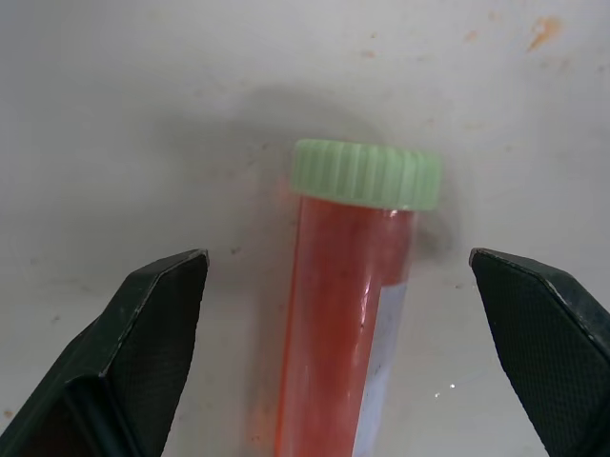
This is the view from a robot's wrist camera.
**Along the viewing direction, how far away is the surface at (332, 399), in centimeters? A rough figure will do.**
Close to 9 centimeters.

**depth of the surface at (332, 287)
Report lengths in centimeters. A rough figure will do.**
Somewhere near 9 centimeters.

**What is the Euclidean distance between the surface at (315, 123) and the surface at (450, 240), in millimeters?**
It's about 52 millimeters.

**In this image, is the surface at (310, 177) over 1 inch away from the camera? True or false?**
true

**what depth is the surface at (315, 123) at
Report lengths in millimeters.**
The depth is 104 millimeters.

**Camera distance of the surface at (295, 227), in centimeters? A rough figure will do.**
I'd say 11 centimeters.

